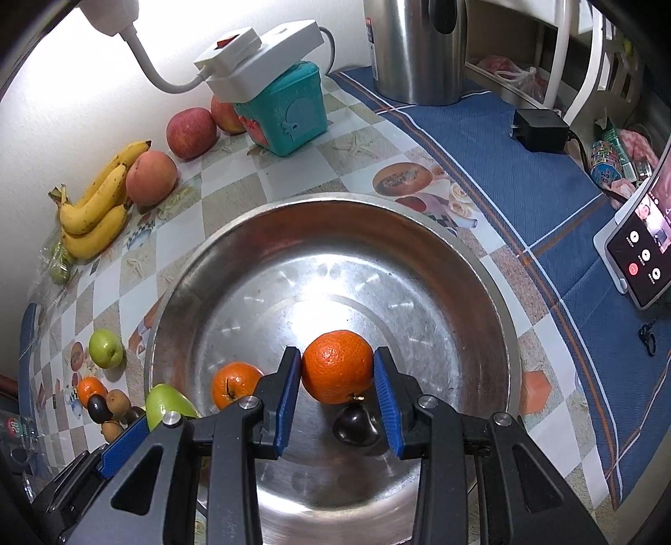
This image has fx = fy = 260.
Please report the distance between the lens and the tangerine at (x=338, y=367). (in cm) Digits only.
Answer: 11.6
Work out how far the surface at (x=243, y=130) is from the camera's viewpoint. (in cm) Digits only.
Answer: 28.2
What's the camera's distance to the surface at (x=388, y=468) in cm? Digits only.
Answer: 12.8
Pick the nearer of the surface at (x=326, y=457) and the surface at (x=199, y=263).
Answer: surface at (x=326, y=457)
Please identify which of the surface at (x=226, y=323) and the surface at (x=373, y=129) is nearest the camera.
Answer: surface at (x=226, y=323)
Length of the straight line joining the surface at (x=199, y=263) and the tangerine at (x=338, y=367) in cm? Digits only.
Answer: 12.9
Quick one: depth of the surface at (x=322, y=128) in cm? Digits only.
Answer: 24.4
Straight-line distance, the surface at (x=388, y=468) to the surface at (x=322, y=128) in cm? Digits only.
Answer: 31.4
